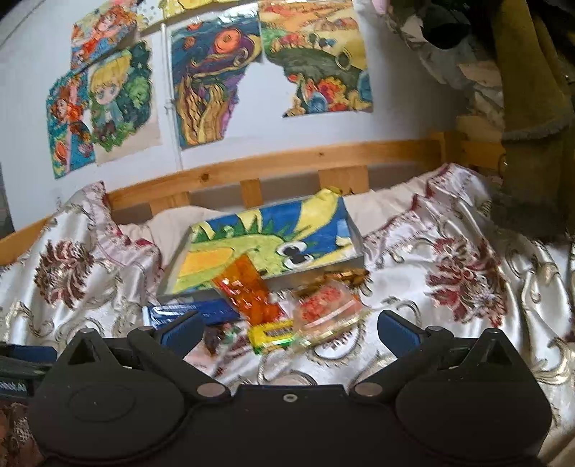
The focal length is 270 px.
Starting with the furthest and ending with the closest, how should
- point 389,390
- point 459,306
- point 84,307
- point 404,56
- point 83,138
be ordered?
1. point 83,138
2. point 404,56
3. point 84,307
4. point 459,306
5. point 389,390

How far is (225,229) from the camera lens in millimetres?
592

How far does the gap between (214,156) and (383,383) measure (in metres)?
0.694

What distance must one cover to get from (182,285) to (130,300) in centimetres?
10.6

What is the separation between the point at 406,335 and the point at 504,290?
0.874 ft

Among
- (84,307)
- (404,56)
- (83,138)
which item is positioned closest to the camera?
(84,307)

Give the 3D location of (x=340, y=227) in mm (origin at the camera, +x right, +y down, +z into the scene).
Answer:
(91, -38, 484)

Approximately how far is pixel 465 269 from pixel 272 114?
553mm

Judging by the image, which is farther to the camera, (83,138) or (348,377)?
(83,138)

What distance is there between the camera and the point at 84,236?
460 mm

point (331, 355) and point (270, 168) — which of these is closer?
point (331, 355)

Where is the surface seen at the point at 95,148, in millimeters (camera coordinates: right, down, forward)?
(-604, -308, 629)

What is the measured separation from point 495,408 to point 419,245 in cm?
38.8

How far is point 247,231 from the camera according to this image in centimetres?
57.8

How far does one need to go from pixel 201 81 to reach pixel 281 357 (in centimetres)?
66.9

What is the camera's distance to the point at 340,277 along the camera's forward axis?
0.349m

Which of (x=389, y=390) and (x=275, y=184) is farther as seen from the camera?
(x=275, y=184)

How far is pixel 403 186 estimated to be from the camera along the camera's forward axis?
518mm

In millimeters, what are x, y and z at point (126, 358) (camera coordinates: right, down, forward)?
(-55, 37, 72)

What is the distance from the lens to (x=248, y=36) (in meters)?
0.529

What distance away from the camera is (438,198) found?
1.404ft

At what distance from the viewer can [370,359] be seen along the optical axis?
0.233 m

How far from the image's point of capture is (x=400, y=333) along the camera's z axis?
100mm
